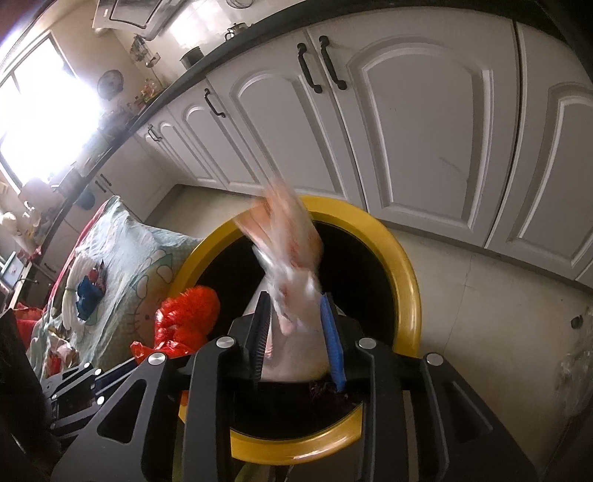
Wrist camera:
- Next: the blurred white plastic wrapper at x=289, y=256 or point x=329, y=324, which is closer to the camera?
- Point x=329, y=324
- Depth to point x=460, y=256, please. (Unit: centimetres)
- Roughly 57.6 cm
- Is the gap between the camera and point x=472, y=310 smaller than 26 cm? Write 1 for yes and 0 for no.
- 0
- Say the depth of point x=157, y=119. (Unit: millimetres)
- Roughly 915 mm
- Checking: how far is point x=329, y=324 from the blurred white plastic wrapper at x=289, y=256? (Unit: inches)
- Roughly 2.0 in
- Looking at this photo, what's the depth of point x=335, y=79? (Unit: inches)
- Roughly 14.4 in
